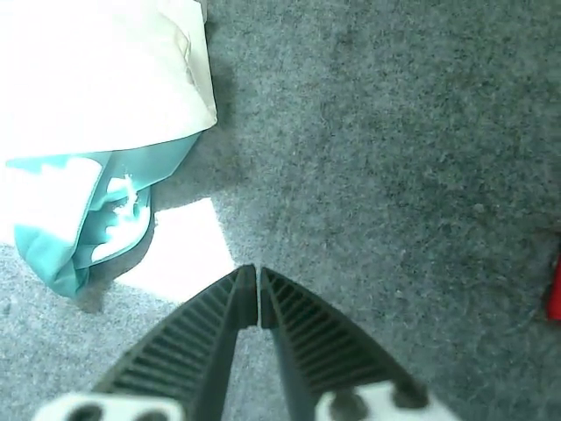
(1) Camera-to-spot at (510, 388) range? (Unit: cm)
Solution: 26.9 cm.
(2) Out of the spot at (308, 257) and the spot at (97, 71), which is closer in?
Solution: The spot at (97, 71).
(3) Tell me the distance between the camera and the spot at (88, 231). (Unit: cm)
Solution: 26.8 cm.
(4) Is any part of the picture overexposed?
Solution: Yes, the pale fabric at the upper left is washed out by strong light.
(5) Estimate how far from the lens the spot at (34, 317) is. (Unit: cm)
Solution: 29.3 cm.
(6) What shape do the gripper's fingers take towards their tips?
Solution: They taper to narrow tips that nearly meet.
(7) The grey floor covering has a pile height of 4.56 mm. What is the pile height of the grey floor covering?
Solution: 4.56 mm
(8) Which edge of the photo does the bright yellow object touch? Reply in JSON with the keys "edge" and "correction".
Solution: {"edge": "right", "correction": "The object at the edge is red, not yellow."}
